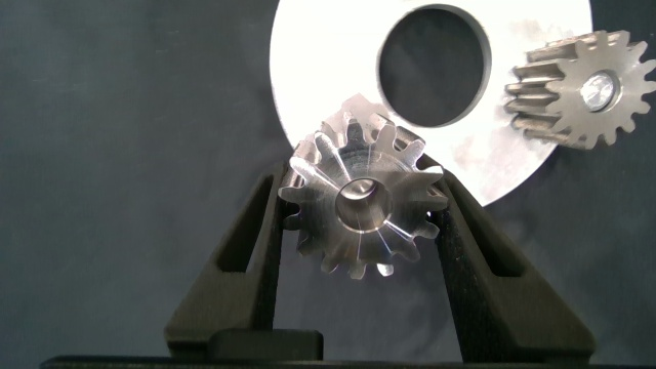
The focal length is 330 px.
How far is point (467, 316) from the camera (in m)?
0.08
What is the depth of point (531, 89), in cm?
13.2
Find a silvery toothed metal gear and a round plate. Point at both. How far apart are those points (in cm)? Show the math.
Silvery toothed metal gear: at (581, 87), depth ≈ 11.9 cm
Round plate: at (329, 35), depth ≈ 13.7 cm
Difference across the image ≈ 9.5 cm
Depth difference = 13.7 − 11.9 = 1.8 cm
Straight-line distance = √(difference across the image² + depth difference²) = √(9.5² + 1.8²) = 9.7 cm
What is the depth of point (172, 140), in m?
0.15
